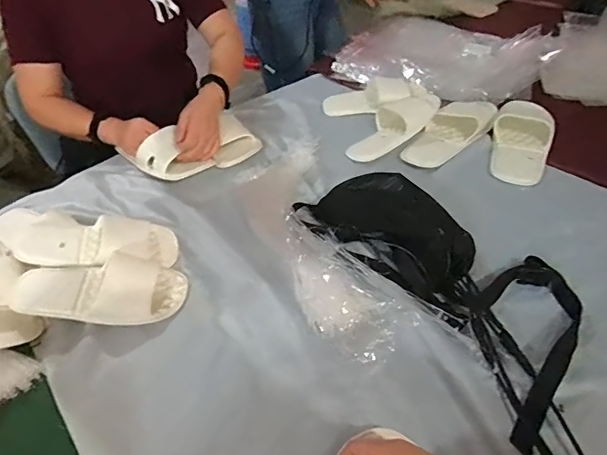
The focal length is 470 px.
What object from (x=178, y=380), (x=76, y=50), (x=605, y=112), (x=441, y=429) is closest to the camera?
(x=441, y=429)

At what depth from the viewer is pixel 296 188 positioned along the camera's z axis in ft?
2.795

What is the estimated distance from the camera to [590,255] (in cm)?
69.6

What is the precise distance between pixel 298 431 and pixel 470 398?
20.1 centimetres

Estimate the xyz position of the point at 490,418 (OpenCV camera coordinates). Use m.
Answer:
(0.207, 0.212, 0.519)

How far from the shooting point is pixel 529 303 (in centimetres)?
64.1

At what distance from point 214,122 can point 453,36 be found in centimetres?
62.9

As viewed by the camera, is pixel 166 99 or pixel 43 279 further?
pixel 166 99

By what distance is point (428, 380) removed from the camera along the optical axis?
55.7 centimetres

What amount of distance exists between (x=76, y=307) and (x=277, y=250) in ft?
0.969

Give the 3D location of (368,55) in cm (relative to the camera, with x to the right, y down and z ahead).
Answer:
(17.8, -47.4, 128.4)

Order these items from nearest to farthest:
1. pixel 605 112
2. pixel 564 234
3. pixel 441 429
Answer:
1. pixel 441 429
2. pixel 564 234
3. pixel 605 112

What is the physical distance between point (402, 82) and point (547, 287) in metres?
0.591

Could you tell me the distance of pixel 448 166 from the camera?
885 millimetres

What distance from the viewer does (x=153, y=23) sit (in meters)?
1.063

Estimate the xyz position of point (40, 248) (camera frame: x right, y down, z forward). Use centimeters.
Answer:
(-39.9, 3.3, 71.1)

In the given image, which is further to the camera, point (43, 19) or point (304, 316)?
point (43, 19)

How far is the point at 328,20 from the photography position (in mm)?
1412

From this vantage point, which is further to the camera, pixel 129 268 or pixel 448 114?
pixel 448 114

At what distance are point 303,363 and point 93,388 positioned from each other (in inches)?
9.94

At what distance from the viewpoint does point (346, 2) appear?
4.526ft

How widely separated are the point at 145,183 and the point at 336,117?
17.41 inches

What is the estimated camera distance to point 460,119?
0.956 m
